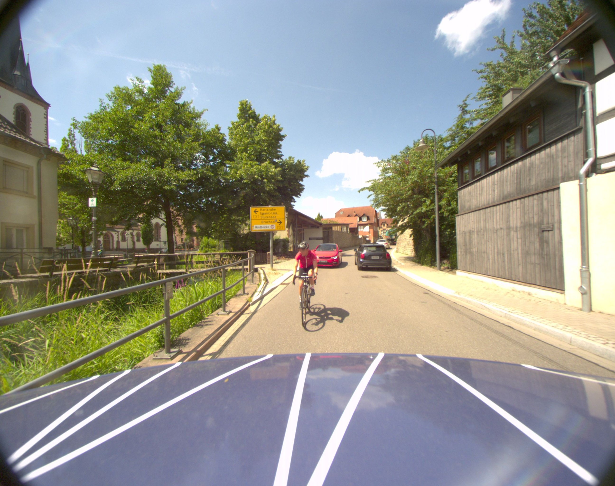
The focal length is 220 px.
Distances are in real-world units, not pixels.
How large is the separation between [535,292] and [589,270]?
1328 millimetres

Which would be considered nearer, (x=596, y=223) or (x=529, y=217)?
(x=596, y=223)

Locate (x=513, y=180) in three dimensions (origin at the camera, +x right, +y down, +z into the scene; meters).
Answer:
(5.66, -1.79, 5.97)

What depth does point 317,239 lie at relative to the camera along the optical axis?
2695 cm

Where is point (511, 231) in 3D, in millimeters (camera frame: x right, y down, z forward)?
(5555, -373, 5918)

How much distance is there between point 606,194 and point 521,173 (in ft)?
7.03

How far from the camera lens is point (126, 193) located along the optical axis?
48.2 feet

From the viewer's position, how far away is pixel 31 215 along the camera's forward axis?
1082 centimetres

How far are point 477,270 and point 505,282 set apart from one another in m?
1.34

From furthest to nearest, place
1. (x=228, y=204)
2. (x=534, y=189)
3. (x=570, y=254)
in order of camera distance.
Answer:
(x=228, y=204) > (x=534, y=189) > (x=570, y=254)

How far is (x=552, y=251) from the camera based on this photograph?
474cm

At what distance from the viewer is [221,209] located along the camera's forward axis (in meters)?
20.2

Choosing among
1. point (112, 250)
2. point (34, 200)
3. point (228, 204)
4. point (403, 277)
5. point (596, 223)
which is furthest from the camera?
point (112, 250)

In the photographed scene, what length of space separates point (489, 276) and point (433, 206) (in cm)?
573

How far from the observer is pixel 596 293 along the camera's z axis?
157 inches

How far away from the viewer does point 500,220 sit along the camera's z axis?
635 centimetres

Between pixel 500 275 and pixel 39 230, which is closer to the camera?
pixel 500 275

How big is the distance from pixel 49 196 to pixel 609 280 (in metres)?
21.0

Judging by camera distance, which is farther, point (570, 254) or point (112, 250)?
point (112, 250)

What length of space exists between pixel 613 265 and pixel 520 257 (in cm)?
188

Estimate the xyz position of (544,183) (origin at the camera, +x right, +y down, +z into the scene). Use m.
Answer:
(5.51, -1.46, 5.05)

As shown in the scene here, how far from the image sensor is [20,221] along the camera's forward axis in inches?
408

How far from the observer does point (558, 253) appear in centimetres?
466
